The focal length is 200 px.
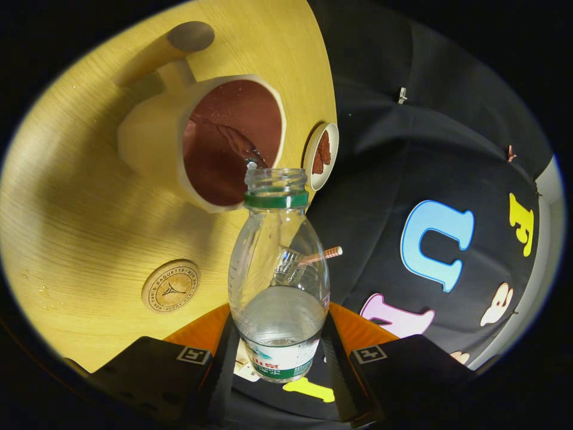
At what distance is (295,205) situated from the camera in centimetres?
9.2

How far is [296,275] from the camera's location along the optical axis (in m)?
0.090

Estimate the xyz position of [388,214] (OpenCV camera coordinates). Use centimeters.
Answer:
(34.8, -0.7, 60.8)

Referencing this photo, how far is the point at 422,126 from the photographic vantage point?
662mm

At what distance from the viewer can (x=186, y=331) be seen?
83mm

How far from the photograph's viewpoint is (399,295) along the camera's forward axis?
1.660 ft

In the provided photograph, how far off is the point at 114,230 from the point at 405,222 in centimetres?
72.8

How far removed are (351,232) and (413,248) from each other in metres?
0.229

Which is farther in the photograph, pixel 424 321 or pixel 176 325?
pixel 424 321

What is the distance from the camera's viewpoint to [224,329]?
0.091m

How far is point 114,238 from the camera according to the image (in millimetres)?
141

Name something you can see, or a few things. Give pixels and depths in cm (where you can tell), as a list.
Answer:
- clear bottle (279,281)
- wooden desk (74,203)
- cup (210,140)
- round coaster (171,285): 22.5 cm

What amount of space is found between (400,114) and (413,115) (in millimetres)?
71

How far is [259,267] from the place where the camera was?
0.090 m

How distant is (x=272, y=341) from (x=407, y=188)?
725 millimetres

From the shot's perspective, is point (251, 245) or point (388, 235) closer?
point (251, 245)

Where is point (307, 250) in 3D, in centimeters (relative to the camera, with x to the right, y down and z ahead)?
(1.0, 2.0, 9.4)

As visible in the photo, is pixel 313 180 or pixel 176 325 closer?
pixel 176 325
